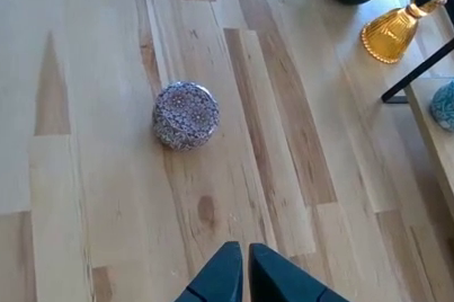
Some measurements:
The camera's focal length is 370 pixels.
the round holder near (187, 106) width, estimated: 6.1 centimetres
depth at the round holder near (187, 106): 34.4 centimetres
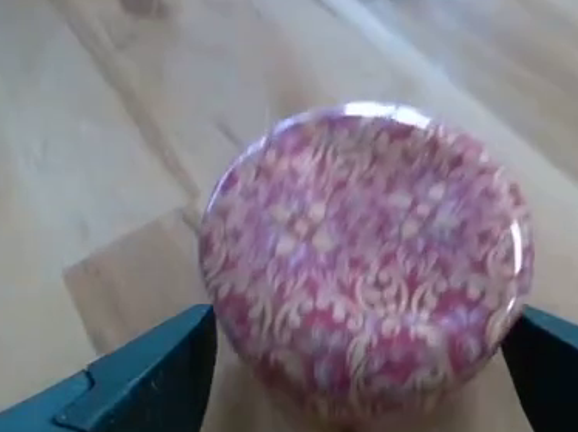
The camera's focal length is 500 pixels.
the pink round holder near (365, 238) width, estimated: 6.0 centimetres
depth at the pink round holder near (365, 238): 9.0 centimetres
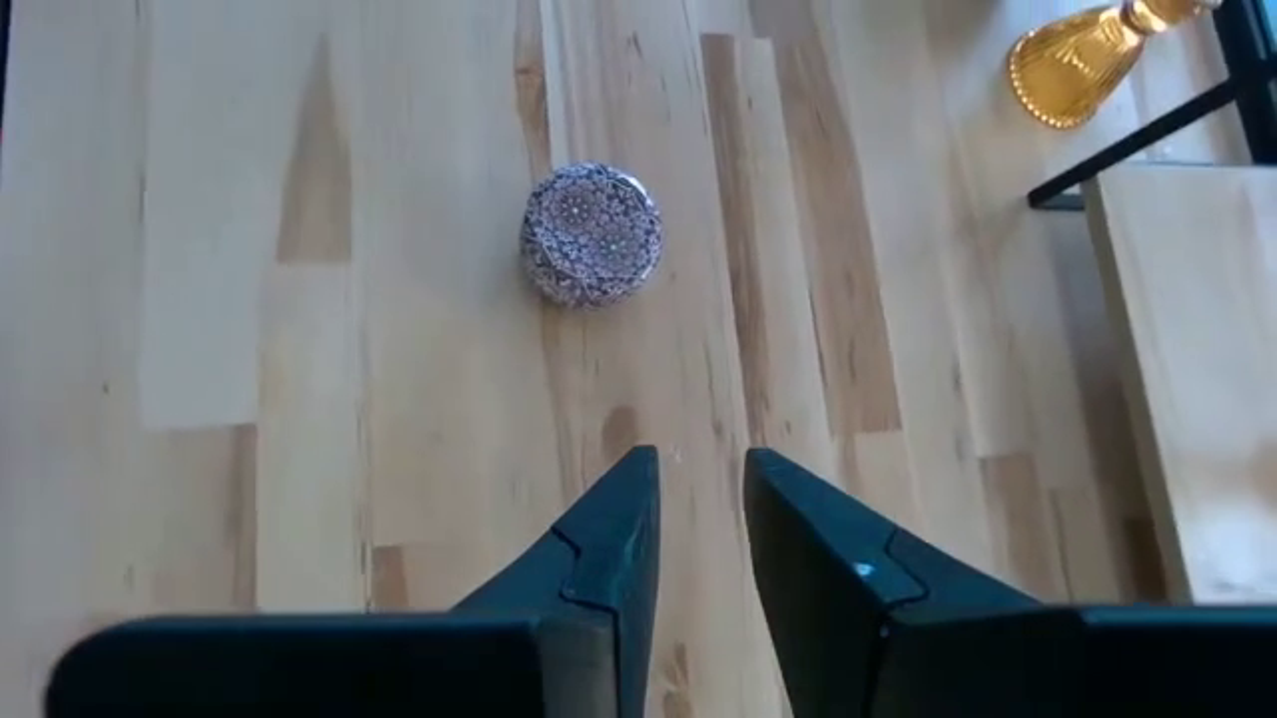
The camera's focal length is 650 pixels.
depth at the ribbed amber holder near (1070, 60): 39.5 centimetres
